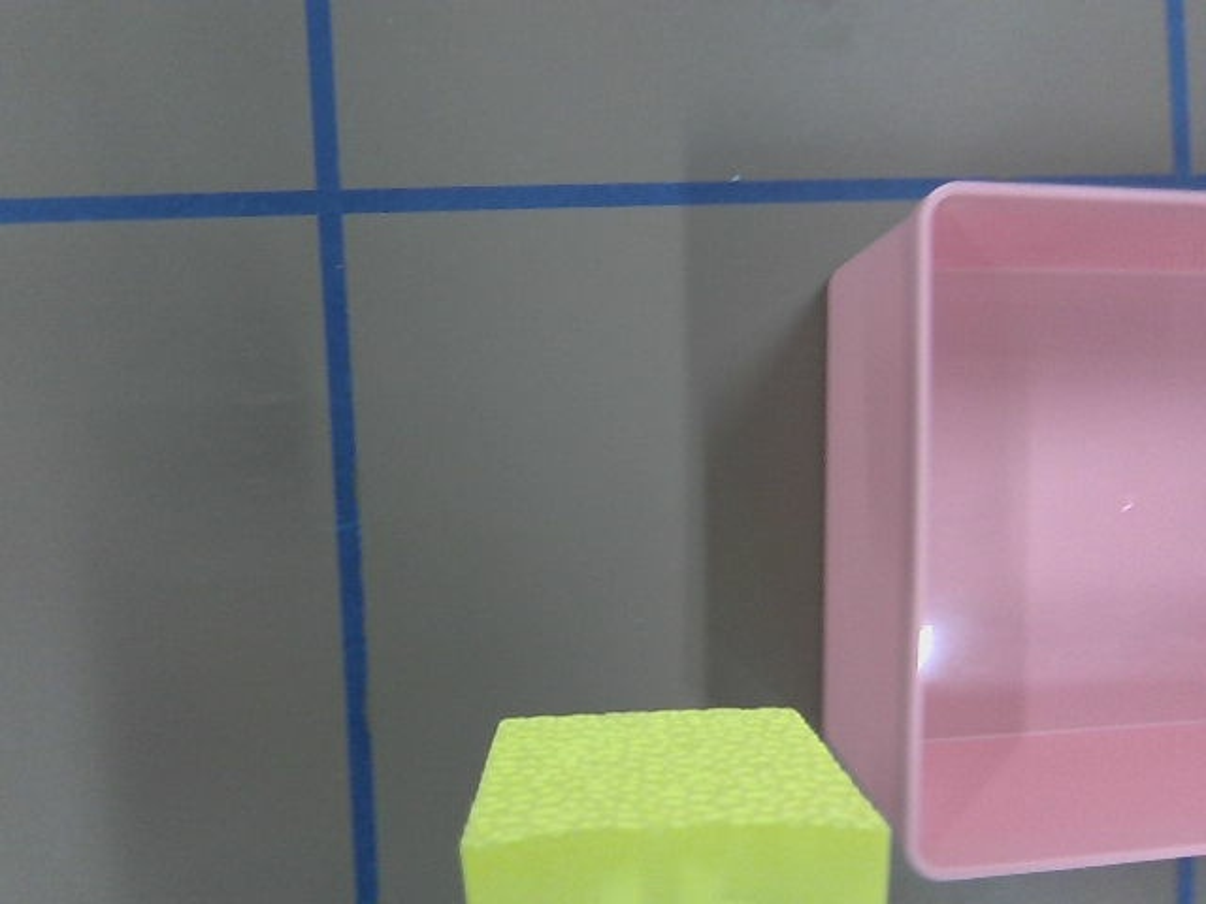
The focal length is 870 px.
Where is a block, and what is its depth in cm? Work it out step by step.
Pixel: (675, 805)
Endpoints: (473, 806), (869, 806)
Apparent size = 869 − 473 = 396 px
True size ≈ 5.3 cm
Depth = focal length × true size / apparent size = 870 × 5.3 / 396 = 11.6 cm
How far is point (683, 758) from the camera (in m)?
0.13
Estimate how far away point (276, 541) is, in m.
0.38
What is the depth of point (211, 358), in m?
0.37
